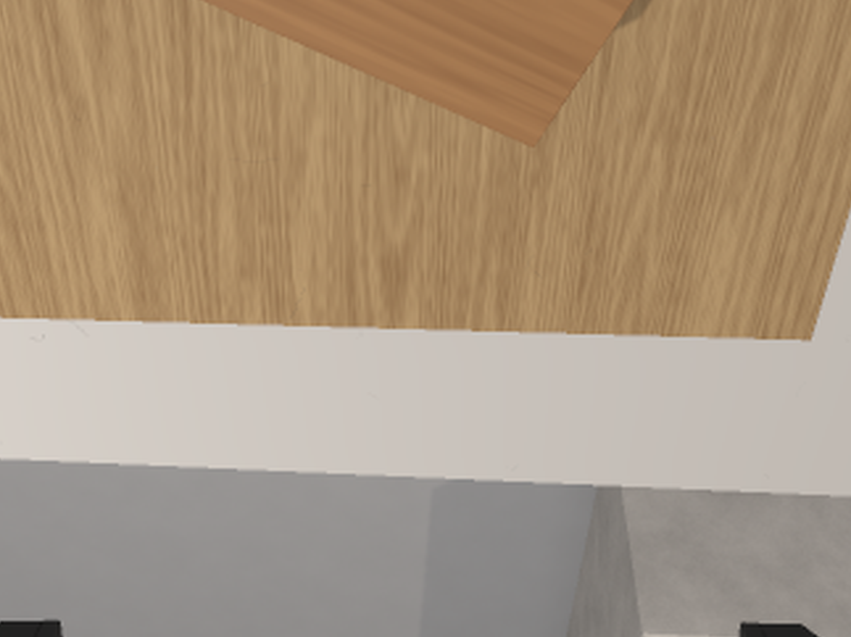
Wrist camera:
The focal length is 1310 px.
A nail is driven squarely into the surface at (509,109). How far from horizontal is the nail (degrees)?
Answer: 90
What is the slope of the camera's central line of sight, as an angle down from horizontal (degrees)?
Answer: 50
